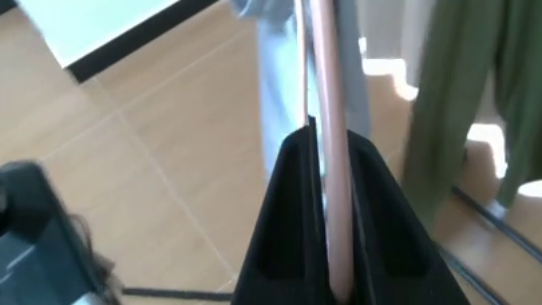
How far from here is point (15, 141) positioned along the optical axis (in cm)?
169.3

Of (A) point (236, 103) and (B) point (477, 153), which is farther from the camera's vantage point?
(A) point (236, 103)

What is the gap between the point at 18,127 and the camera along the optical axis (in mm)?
1729

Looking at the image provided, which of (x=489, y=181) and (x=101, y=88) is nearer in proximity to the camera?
(x=489, y=181)

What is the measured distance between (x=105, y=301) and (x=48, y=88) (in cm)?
162.8

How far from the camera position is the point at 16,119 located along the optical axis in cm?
175.9

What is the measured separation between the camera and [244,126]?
1.43 m

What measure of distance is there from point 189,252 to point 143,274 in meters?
0.14

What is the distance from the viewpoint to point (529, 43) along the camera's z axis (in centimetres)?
48.7

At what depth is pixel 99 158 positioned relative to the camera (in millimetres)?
1530

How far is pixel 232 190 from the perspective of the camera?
1.31m

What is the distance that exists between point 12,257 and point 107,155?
1.13 m

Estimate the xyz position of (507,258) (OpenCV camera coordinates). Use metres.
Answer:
(0.522, 0.234, 0.928)

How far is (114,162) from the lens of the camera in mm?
1499

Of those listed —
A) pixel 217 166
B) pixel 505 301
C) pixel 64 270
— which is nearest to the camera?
pixel 64 270

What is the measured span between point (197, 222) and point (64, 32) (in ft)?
3.16

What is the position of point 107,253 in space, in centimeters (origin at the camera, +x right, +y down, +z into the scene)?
(-47.7, 29.8, 130.9)

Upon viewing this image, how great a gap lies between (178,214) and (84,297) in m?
0.93

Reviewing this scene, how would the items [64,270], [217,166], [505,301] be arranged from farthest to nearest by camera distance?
1. [217,166]
2. [505,301]
3. [64,270]

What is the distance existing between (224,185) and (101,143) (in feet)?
1.72

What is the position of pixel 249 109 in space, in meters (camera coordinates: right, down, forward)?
(-0.067, -0.143, 1.460)

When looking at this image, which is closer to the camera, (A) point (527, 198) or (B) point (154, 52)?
(A) point (527, 198)

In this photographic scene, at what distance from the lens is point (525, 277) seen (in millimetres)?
897
